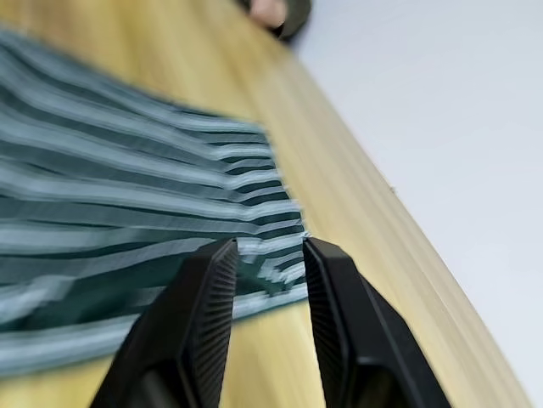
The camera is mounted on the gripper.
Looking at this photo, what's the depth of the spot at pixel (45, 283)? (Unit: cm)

About 12.5 cm.

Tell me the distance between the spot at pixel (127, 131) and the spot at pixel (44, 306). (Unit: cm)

15.5 cm or so.

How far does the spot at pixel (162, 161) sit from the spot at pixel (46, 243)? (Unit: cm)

approx 11.6 cm

